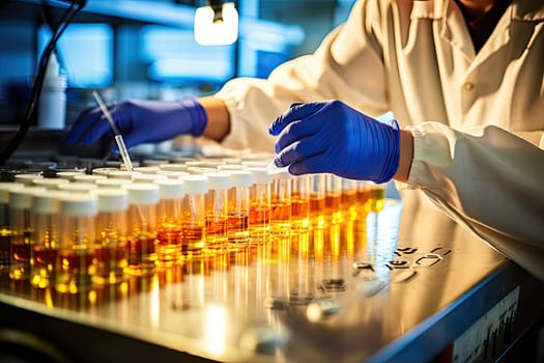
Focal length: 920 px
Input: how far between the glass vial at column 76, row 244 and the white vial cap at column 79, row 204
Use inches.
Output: 1.4in.
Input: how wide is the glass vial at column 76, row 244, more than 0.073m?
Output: No.
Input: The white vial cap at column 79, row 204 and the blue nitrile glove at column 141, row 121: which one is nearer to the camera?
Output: The white vial cap.
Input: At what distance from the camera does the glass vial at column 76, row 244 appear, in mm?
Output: 789mm.
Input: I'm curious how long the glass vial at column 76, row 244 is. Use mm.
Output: 84mm.
